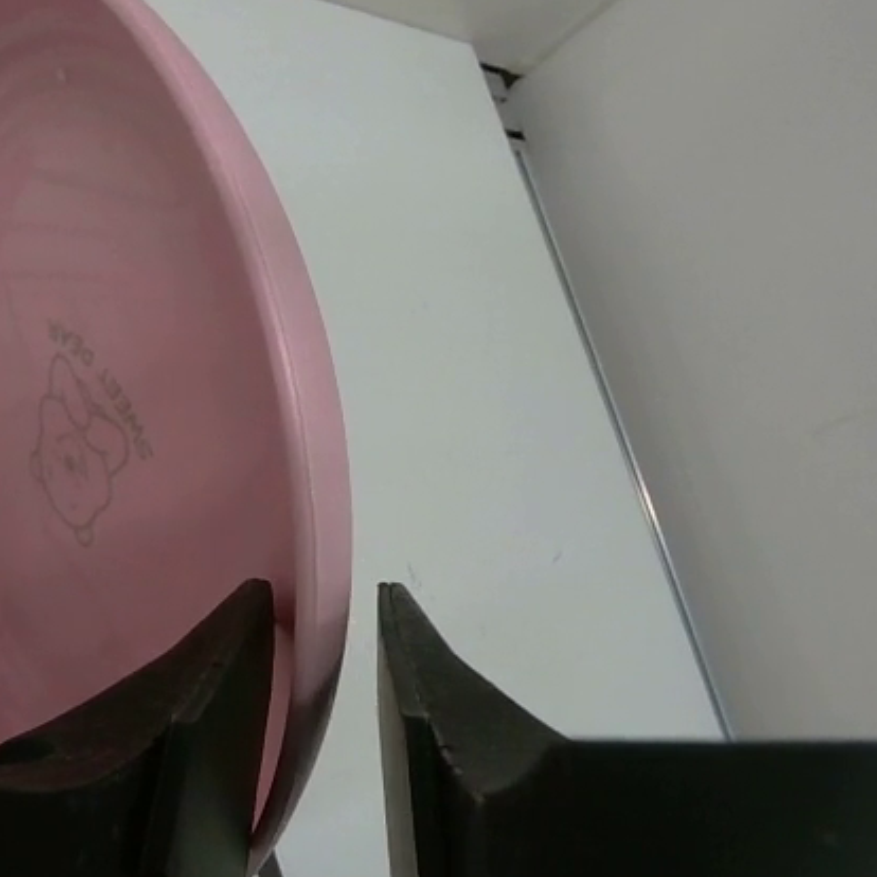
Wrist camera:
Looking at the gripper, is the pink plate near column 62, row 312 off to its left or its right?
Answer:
The pink plate near column 62, row 312? left.
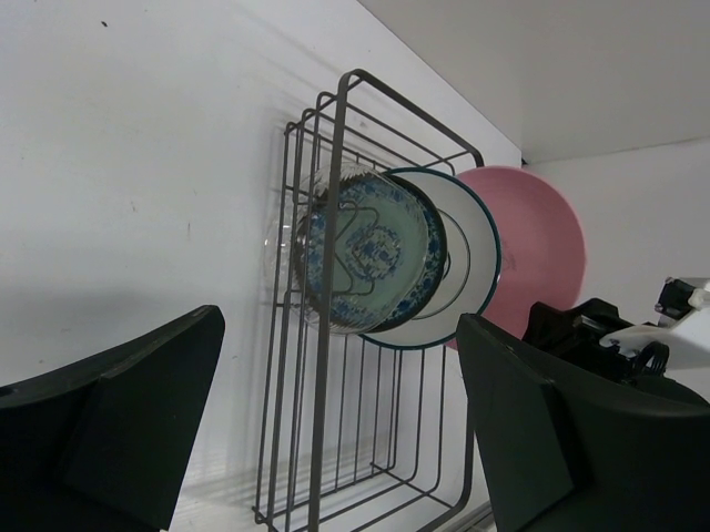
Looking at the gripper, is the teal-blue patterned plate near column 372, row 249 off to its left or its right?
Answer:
The teal-blue patterned plate near column 372, row 249? right.
